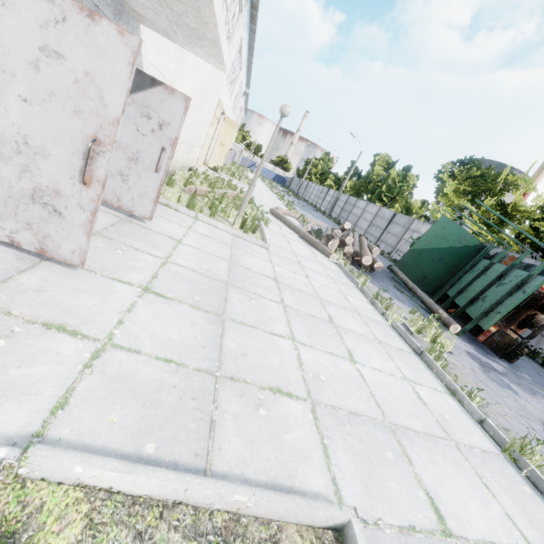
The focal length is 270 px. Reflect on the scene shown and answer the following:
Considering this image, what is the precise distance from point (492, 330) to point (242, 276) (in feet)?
26.2

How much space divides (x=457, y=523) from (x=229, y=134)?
23772 millimetres

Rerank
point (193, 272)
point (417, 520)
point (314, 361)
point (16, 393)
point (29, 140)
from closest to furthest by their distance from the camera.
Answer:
1. point (16, 393)
2. point (417, 520)
3. point (29, 140)
4. point (314, 361)
5. point (193, 272)

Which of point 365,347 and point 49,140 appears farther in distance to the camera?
point 365,347

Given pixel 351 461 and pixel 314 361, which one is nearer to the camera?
pixel 351 461

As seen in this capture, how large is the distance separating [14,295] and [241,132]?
77.5 meters

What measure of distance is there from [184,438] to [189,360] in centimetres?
74

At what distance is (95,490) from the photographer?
4.67 feet

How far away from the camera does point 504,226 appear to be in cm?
2003

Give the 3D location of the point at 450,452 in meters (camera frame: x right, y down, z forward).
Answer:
(2.03, 2.05, 3.09)

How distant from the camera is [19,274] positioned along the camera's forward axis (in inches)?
98.9

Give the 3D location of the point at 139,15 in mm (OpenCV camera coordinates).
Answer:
(-1897, -3679, 3904)

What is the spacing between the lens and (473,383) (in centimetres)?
538

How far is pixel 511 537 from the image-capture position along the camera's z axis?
2.40m

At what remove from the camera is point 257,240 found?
23.8 ft

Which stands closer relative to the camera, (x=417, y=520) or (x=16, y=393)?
(x=16, y=393)

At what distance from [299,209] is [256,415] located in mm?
25257

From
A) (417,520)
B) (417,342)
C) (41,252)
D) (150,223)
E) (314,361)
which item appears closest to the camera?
(417,520)

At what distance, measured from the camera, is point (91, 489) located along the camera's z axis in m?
1.42

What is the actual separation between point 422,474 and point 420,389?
5.73ft

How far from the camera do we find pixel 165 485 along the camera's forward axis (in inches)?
57.7

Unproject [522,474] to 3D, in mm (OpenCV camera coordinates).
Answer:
(3075, 2491, 3342)

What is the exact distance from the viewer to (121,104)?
2338 millimetres
